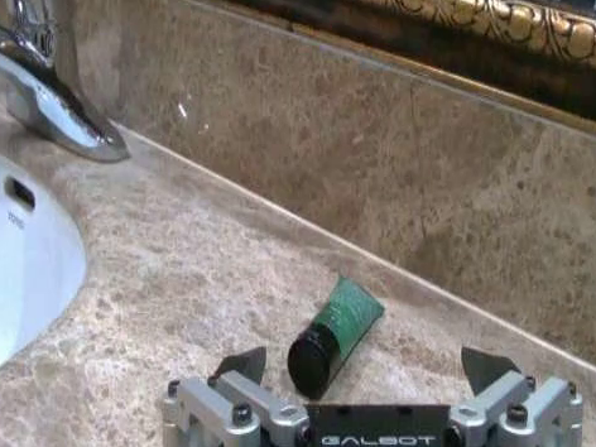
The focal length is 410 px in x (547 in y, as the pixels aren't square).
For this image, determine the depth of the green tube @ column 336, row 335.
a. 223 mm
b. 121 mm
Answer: a.
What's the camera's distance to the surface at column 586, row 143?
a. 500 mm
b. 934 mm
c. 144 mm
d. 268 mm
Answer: d.
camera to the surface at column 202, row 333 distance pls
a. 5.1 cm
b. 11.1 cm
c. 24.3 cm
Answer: c.
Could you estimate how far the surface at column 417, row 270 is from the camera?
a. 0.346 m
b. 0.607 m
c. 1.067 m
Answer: a.
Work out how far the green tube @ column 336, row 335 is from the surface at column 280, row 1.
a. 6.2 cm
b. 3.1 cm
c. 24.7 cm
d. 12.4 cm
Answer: c.
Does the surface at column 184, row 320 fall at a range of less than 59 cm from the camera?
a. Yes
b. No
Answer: a.
